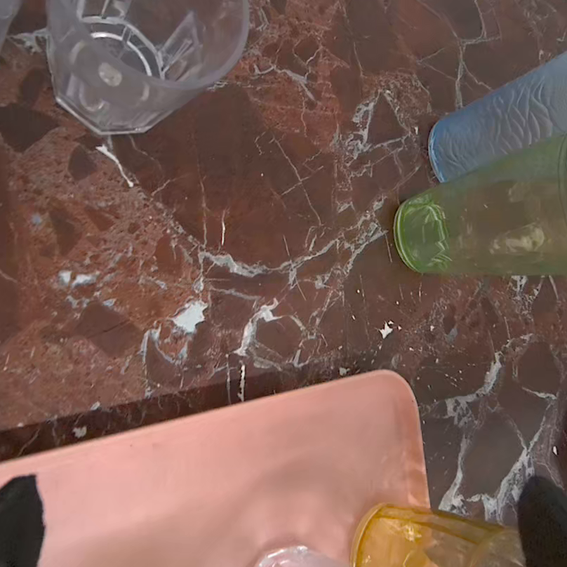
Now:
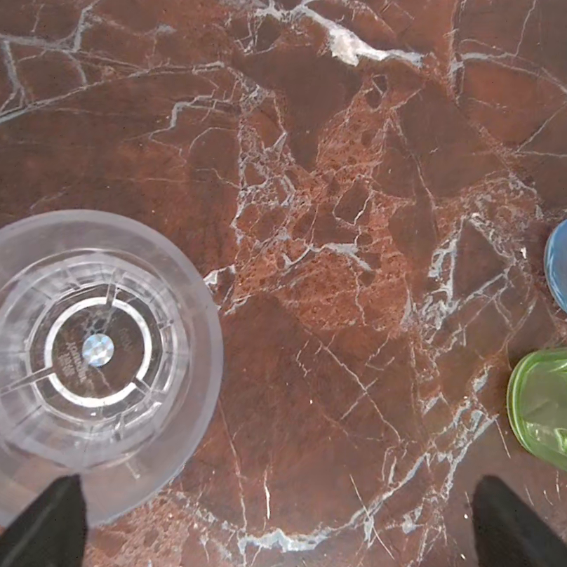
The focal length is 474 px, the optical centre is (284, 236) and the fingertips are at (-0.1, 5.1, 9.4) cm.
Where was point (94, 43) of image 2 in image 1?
out of view
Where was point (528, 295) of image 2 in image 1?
[415, 159]
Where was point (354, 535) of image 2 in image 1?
[281, 278]
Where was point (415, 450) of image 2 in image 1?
[330, 234]
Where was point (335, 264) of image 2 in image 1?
[289, 86]
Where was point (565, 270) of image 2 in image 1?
[442, 144]
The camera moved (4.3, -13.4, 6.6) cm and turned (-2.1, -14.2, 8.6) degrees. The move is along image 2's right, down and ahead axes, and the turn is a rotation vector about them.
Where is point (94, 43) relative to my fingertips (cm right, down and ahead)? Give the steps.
Same point in image 1: out of view, so can't triangulate
Depth ~ 24.4 cm
Right of the camera ~ -9.8 cm
Down from the camera ~ -9.3 cm
From the fingertips = (right, down, depth) - fingertips = (-9.8, -9.3, 24.4) - (-0.1, 5.1, 9.4) = (-9.7, -14.4, 15.0) cm
Is that point where the fingertips would close? no
